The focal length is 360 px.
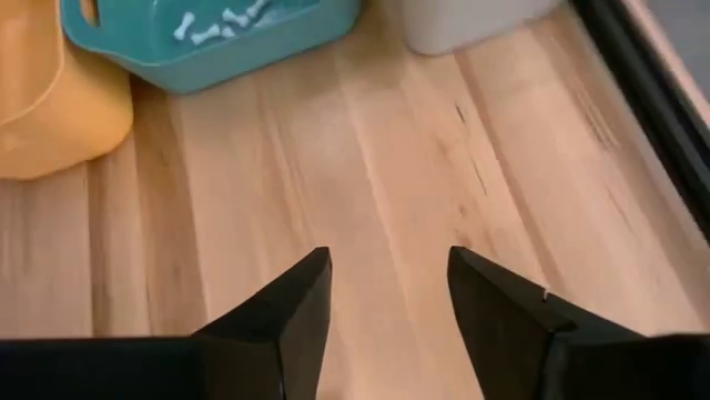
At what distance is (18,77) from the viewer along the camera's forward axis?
1.076 ft

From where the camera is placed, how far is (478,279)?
84 mm

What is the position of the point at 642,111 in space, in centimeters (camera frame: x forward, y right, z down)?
(23.6, 18.6, -5.9)

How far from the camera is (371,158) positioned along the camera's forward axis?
0.851ft

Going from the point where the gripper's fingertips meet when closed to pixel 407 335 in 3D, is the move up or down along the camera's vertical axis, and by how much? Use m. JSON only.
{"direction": "down", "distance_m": 0.066}

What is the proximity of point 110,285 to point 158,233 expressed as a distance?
0.050 metres

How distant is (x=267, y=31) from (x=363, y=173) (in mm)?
120

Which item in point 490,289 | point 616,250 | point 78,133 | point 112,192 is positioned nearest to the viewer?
point 490,289

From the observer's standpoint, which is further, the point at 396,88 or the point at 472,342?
the point at 396,88

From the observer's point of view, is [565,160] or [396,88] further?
[396,88]

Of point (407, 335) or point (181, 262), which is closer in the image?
point (407, 335)

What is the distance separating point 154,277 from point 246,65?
17.3 cm

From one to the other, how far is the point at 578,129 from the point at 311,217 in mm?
193

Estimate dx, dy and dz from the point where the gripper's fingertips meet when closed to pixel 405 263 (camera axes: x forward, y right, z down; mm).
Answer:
(127, 18, 23)

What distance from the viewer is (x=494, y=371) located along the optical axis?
0.256ft

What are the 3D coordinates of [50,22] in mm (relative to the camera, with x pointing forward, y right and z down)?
(337, -294, -167)

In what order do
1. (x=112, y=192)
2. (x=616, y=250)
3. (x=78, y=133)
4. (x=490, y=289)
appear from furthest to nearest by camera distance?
(x=112, y=192) > (x=78, y=133) > (x=616, y=250) > (x=490, y=289)

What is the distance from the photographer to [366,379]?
0.222 metres

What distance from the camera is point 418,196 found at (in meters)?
0.247

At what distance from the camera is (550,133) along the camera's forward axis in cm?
24.5

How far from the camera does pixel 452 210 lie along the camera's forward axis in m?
0.241

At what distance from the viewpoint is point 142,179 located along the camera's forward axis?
11.13 inches

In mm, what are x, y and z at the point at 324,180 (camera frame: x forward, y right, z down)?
(260, -27, -14)

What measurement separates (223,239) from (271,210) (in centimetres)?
4.0

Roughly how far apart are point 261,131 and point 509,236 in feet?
0.639

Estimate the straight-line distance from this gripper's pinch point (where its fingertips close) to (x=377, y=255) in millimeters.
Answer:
133

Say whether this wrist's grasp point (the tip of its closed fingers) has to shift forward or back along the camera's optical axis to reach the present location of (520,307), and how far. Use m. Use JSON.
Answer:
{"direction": "back", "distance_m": 0.041}
